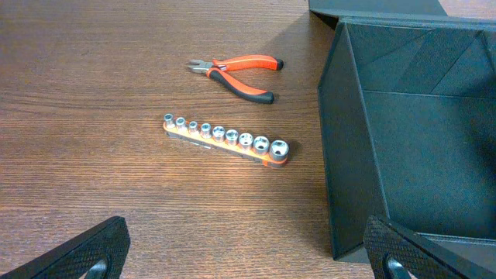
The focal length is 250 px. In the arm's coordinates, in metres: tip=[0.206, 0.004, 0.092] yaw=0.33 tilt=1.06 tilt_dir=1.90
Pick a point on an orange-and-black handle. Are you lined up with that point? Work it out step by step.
Orange-and-black handle: at (252, 94)
Going straight down, the gripper lands at: (245, 268)
Gap right in the picture ≈ 0.004 m
Gap up in the picture ≈ 0.163 m
Picture right, in the arm's axes = (cos(yaw), sin(yaw)) = (cos(0.33), sin(0.33)) = (0.946, 0.324)
Picture up, in the arm's axes = (-sin(yaw), cos(yaw)) = (-0.324, 0.946)
Move = gap right × picture right + gap up × picture up = 0.004 × (0.946, 0.324) + 0.163 × (-0.324, 0.946) = (-0.049, 0.155) m
Target = tip + move = (0.206, 0.004) + (-0.049, 0.155) = (0.157, 0.159) m
Length of the move = √((-0.049)² + 0.155²) = 0.163 m
Lined up (within 0.02 m)? 0.163 ≥ 0.02, so no
